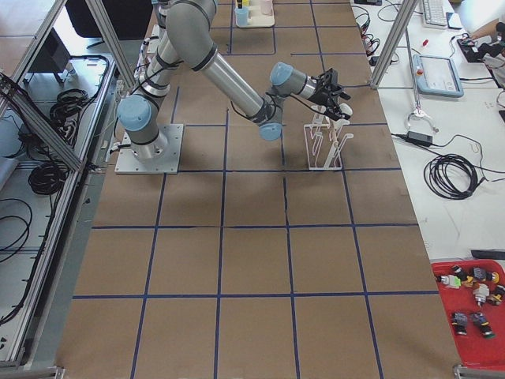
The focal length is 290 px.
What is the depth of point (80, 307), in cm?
93.0
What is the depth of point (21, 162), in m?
1.979
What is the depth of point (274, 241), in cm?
103.6
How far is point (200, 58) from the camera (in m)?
0.774
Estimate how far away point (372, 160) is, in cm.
119.7
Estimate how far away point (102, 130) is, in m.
2.315
